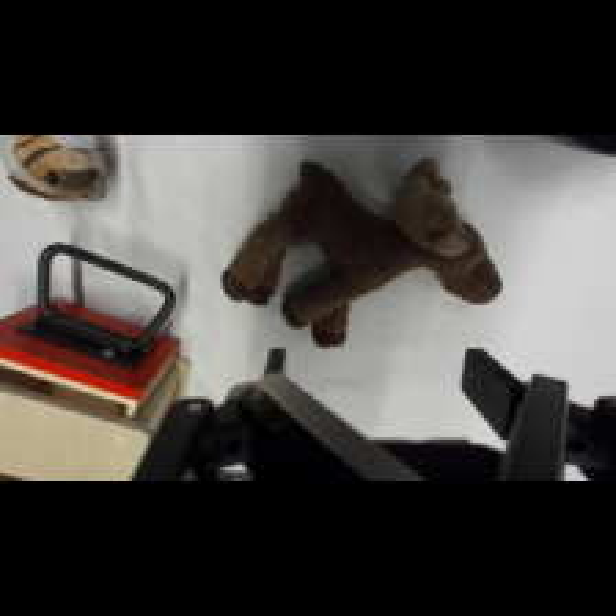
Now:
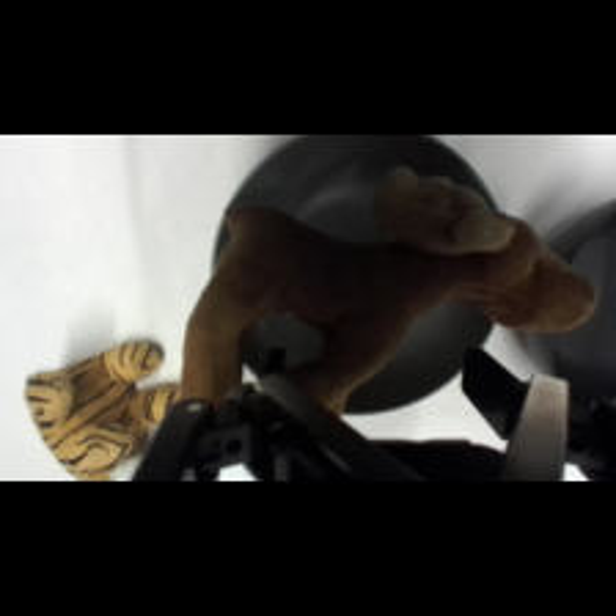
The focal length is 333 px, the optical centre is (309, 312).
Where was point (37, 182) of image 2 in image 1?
out of view
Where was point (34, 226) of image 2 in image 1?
out of view
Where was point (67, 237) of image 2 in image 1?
out of view
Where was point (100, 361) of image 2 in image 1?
out of view
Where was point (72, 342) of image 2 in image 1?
out of view
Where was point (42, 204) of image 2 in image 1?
out of view
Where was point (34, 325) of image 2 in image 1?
out of view
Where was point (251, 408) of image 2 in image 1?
on the gripper
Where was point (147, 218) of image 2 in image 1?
out of view
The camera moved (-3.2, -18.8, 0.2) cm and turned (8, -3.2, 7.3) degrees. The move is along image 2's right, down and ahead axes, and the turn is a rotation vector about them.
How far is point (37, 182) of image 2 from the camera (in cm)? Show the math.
Match in image 1: out of view, so can't triangulate
Depth ≈ 24.1 cm
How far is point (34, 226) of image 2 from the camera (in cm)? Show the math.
Match in image 1: out of view, so can't triangulate
Depth ≈ 24.7 cm
